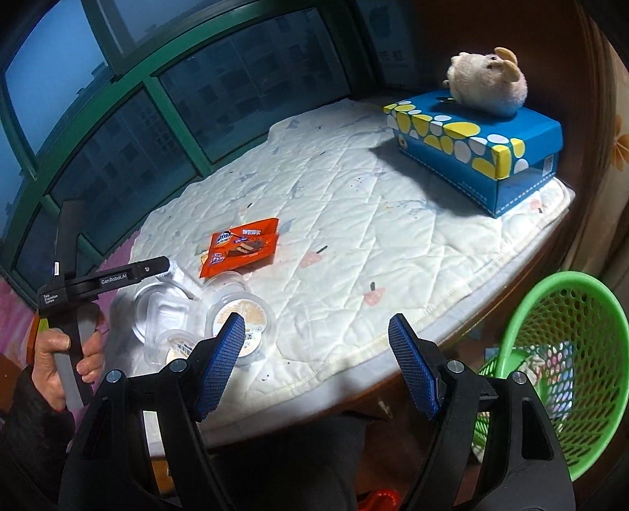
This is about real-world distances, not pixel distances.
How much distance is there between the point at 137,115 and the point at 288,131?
50.1 centimetres

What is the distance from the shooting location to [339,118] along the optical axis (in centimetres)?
58.6

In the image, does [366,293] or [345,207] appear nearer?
[366,293]

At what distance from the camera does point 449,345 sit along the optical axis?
0.182 metres

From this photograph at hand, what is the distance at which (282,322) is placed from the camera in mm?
237

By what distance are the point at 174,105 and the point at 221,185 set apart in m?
0.343

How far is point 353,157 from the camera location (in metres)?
0.409

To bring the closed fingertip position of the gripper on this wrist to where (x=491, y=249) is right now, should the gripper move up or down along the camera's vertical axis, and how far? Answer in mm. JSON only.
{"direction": "up", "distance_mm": 41}

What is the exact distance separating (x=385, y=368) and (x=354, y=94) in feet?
2.795

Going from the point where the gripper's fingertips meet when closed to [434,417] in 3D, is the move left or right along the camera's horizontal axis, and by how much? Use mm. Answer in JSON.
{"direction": "right", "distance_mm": 36}

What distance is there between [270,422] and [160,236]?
1.788ft

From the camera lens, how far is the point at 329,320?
8.52 inches

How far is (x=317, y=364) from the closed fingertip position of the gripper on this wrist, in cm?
8.2

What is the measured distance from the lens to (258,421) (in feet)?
0.582

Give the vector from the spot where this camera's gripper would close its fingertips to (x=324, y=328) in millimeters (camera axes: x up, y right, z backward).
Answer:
(-31, 7, -83)

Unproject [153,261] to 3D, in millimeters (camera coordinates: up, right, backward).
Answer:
(-9, -179, -223)

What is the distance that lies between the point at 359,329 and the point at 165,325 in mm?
232

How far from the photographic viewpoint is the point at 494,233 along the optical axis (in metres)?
0.200

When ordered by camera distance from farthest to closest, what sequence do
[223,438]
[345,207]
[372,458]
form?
[372,458], [345,207], [223,438]

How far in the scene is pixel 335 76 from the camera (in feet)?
2.215

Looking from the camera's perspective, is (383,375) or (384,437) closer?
(383,375)

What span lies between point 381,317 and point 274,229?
0.626ft

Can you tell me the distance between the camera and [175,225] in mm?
529

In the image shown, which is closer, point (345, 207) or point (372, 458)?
point (345, 207)

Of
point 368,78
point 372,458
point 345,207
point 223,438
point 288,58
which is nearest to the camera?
point 223,438

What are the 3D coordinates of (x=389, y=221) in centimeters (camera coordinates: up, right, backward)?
(3.7, 8.5, -27.2)

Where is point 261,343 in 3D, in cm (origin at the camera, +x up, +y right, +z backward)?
(-9.0, -5.6, -22.8)
